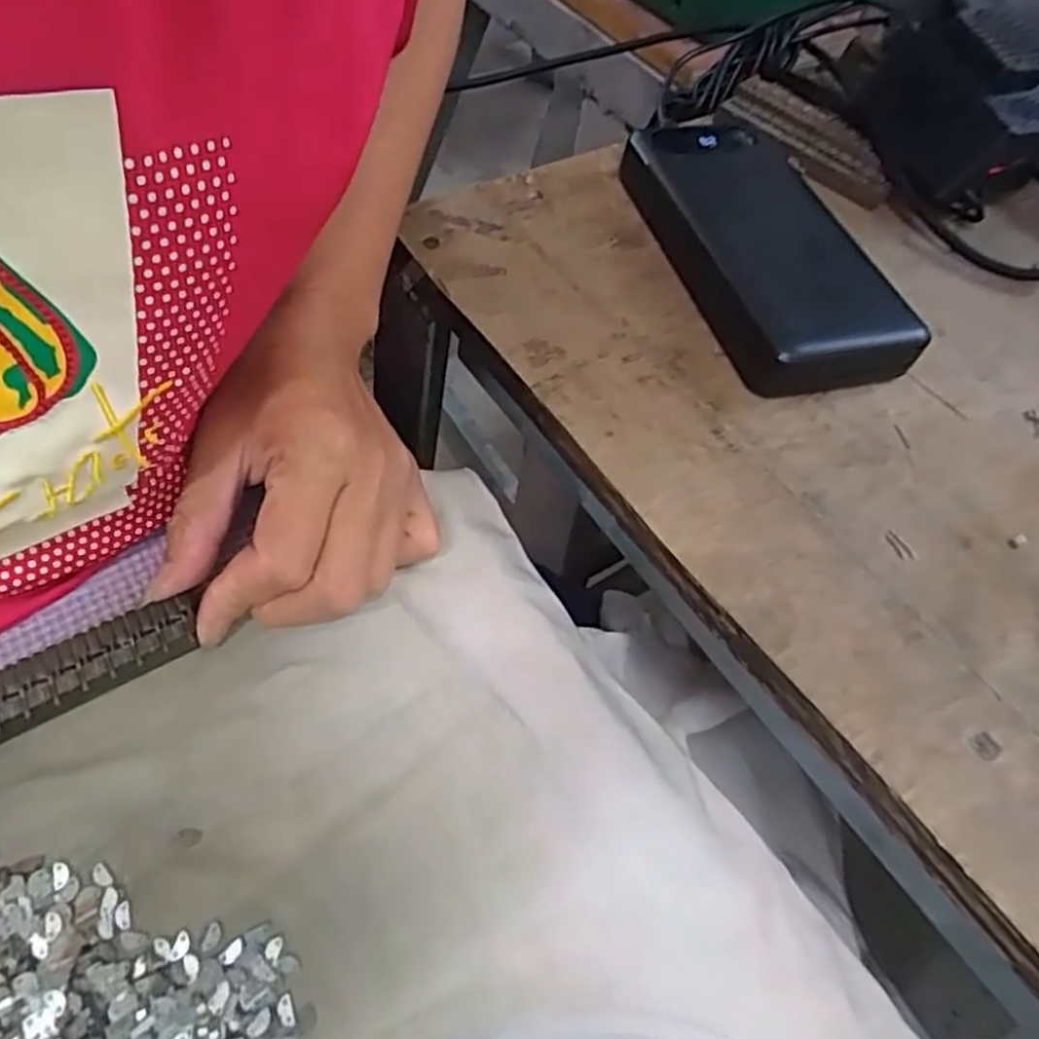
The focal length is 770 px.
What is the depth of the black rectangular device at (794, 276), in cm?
34.7
